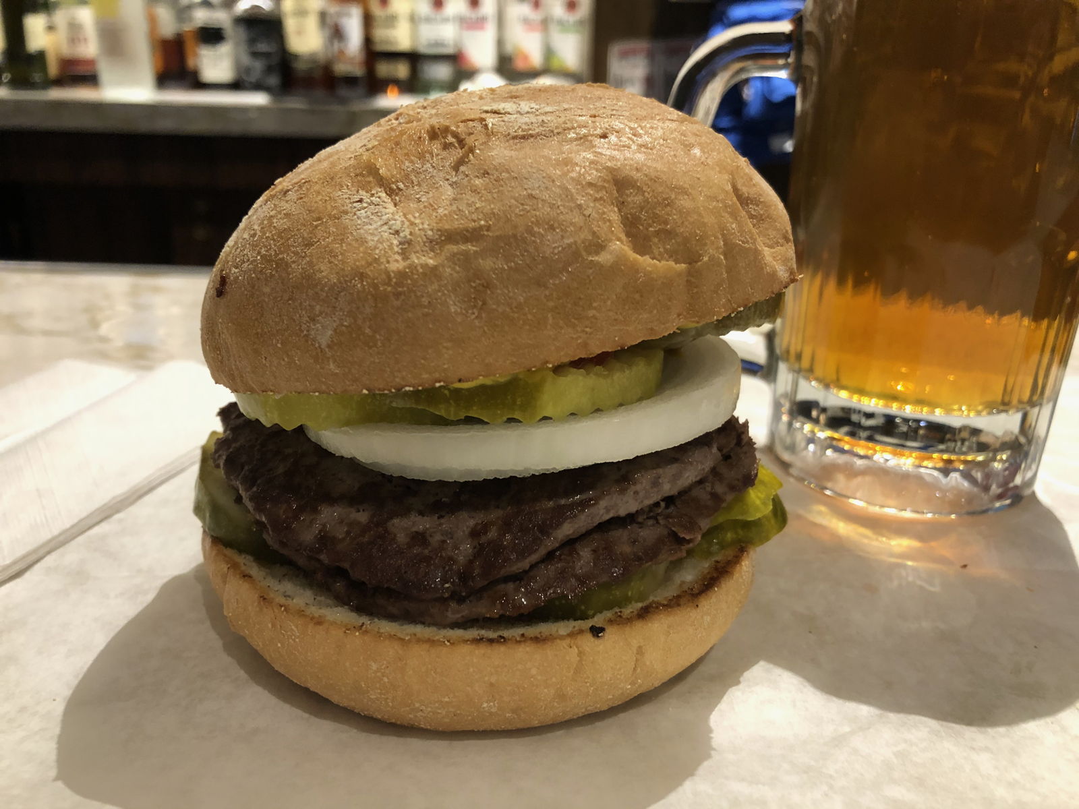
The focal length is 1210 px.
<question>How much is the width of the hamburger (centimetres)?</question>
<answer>~11.3 cm</answer>
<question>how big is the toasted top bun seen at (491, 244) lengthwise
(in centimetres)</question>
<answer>~10.2 cm</answer>
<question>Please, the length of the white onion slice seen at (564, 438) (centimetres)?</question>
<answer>~7.9 cm</answer>
